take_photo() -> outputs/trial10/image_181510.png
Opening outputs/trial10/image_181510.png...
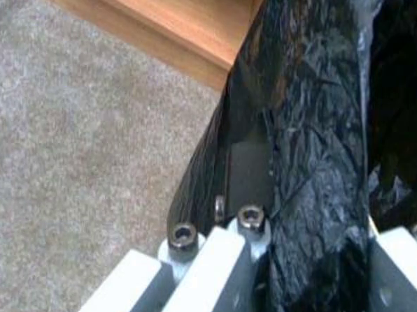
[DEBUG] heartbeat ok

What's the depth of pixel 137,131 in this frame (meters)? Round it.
0.54 m
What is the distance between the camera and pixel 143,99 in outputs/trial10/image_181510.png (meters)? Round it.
0.57 m
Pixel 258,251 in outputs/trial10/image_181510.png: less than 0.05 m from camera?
no
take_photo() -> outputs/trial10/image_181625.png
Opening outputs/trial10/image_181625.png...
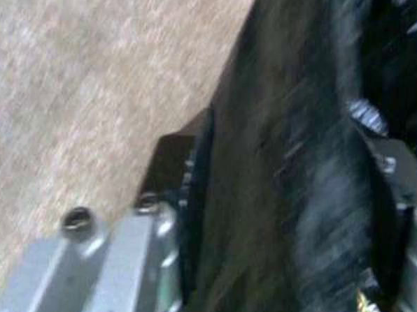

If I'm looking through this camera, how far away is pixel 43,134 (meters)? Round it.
0.33 m
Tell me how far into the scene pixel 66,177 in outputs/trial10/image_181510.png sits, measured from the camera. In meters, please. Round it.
0.48 m
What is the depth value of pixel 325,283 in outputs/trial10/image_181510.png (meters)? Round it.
0.08 m
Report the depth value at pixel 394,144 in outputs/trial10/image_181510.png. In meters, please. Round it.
0.21 m
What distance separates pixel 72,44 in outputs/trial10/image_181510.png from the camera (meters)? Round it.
0.57 m
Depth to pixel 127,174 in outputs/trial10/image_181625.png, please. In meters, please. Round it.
0.35 m
